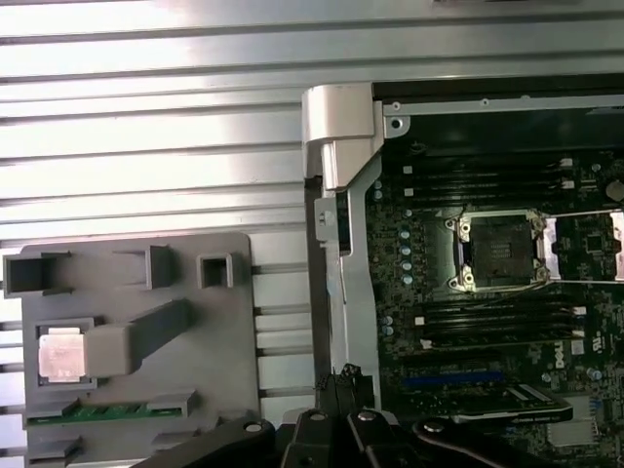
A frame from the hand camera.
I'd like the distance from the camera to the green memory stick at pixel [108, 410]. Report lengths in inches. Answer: 13.7 inches
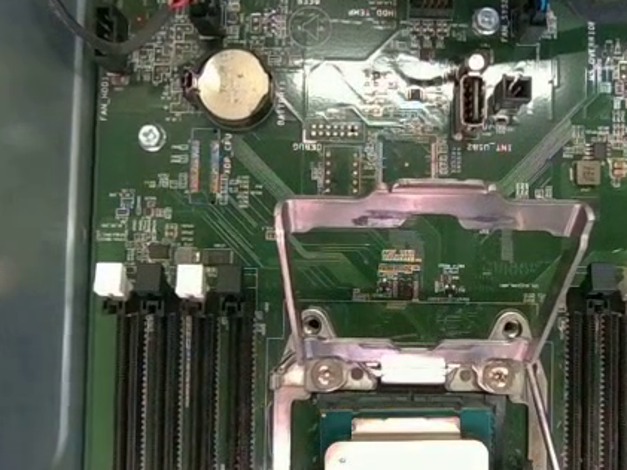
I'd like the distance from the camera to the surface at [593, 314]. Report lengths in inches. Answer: 6.1 inches
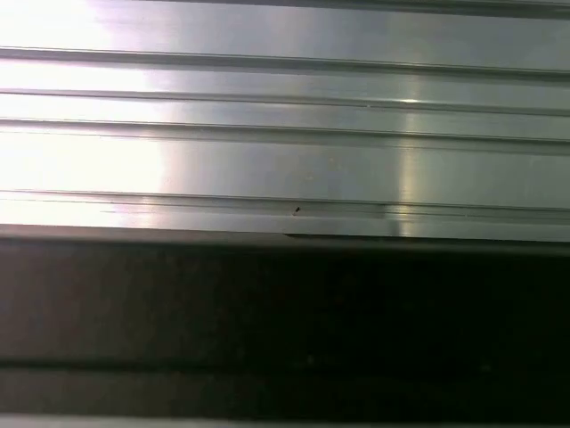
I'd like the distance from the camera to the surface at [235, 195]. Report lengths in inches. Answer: 8.4 inches
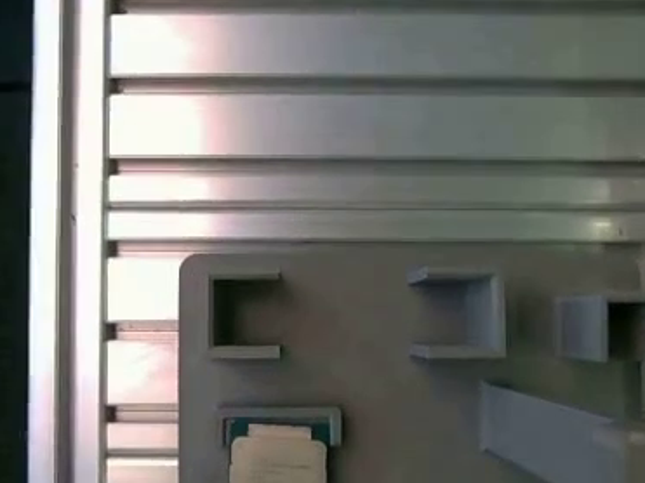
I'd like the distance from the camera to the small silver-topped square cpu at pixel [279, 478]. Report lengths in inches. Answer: 11.8 inches
